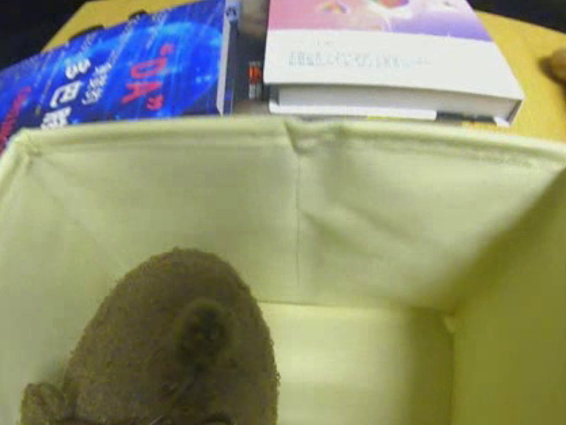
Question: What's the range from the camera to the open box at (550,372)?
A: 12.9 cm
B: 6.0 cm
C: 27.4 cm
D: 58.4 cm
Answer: A

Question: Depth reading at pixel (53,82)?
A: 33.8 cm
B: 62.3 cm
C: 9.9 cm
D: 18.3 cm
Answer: A

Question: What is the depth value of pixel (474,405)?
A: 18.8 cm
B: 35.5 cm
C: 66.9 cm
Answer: A

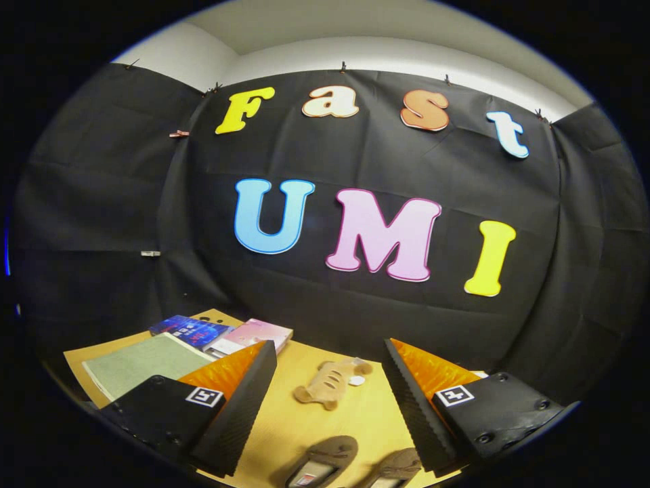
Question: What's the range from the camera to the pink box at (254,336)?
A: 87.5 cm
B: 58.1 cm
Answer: B

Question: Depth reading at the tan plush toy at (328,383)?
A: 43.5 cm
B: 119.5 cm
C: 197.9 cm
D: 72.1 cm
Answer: A

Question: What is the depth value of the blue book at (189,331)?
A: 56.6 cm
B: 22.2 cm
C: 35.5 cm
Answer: A

